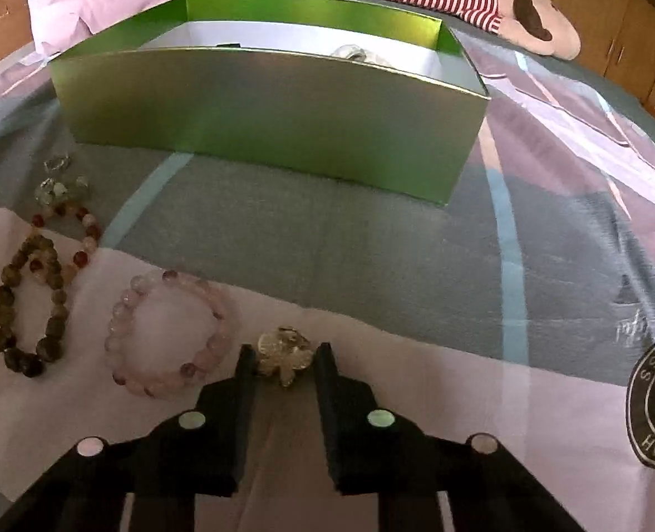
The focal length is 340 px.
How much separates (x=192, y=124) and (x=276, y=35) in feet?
0.624

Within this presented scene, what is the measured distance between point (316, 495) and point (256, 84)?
7.02 inches

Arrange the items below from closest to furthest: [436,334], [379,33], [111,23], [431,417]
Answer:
[431,417], [436,334], [379,33], [111,23]

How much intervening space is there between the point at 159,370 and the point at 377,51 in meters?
0.321

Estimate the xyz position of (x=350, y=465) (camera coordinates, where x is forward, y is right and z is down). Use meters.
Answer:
(0.063, 0.006, 0.041)

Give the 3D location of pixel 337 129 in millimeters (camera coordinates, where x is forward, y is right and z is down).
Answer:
(165, 6, -69)

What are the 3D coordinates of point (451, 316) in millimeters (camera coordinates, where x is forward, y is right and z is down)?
(147, 56, 23)

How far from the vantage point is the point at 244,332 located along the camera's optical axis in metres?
0.130

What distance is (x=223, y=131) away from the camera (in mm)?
177

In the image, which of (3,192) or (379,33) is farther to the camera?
(379,33)

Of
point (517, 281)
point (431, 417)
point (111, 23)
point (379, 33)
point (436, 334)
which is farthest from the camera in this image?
point (111, 23)

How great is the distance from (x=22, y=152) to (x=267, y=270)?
0.239 m

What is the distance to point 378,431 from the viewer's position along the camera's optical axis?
7.1 cm

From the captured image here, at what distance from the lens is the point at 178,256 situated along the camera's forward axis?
0.484 feet

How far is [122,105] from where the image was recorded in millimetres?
167

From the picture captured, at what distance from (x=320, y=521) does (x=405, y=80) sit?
6.98 inches

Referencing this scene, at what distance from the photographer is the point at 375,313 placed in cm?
14.4

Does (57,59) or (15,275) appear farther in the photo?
(57,59)

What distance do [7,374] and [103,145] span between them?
0.169 m

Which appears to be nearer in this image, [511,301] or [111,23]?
[511,301]

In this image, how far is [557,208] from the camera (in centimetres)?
21.0

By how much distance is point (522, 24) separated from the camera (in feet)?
1.975

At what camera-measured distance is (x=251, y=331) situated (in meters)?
0.131
